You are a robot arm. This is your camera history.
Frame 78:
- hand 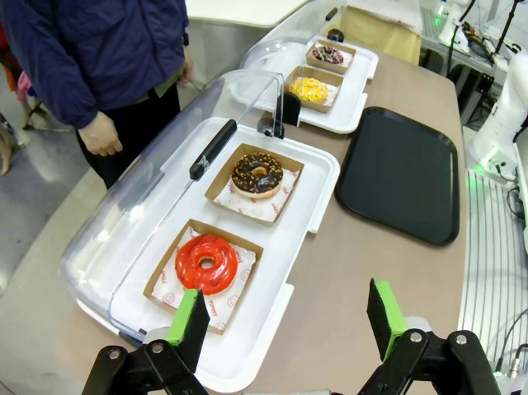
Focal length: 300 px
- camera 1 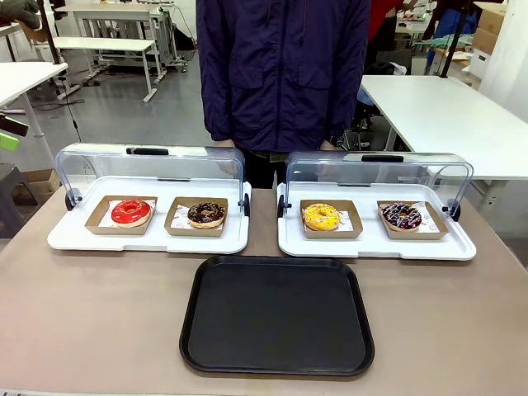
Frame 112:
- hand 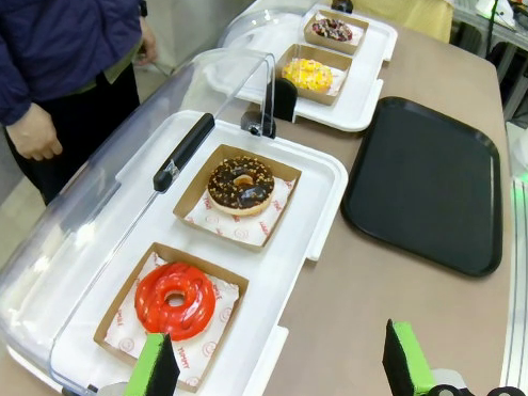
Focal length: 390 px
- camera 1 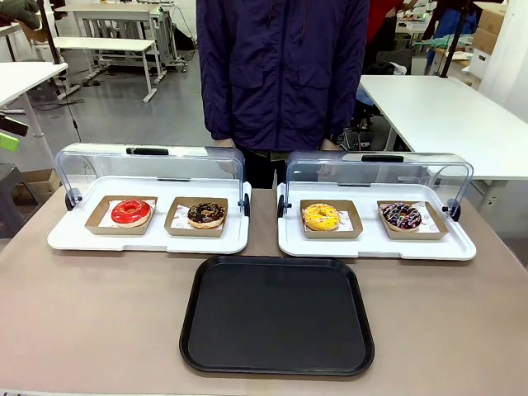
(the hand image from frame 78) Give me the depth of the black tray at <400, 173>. 58.6 centimetres
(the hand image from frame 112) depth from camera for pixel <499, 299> 47.3 centimetres
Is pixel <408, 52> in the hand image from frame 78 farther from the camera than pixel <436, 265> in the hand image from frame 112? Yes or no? Yes
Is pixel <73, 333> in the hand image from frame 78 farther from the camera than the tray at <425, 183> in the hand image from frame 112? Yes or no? No
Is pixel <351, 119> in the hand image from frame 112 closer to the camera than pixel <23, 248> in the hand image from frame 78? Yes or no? Yes
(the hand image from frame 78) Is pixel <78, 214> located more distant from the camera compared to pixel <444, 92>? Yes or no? Yes
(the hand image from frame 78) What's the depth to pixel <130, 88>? 62.5 centimetres
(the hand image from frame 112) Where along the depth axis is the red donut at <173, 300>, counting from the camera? 43.6 centimetres
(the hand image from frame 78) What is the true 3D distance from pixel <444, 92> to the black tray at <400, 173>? 45.6 centimetres
